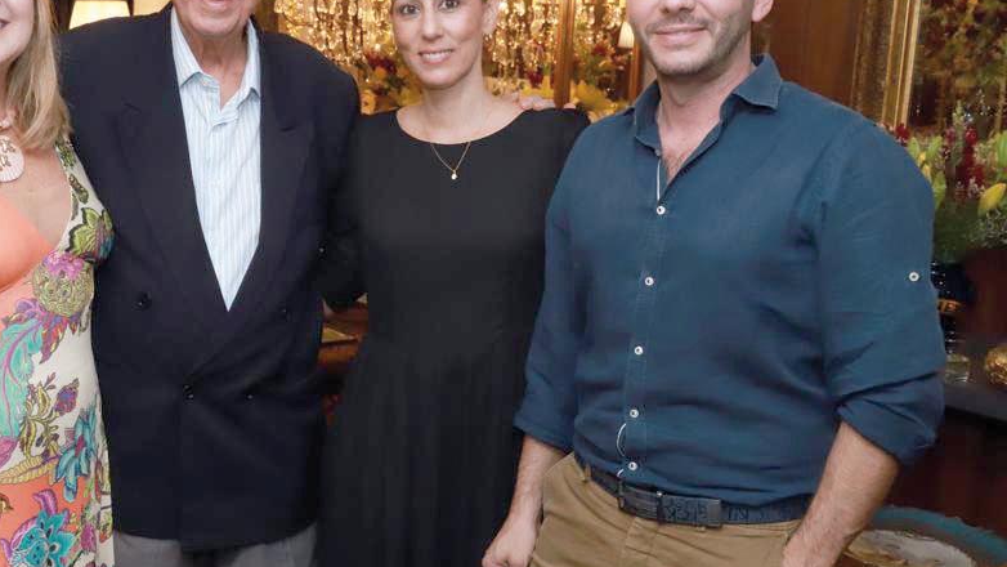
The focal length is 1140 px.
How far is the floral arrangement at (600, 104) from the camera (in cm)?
356.8
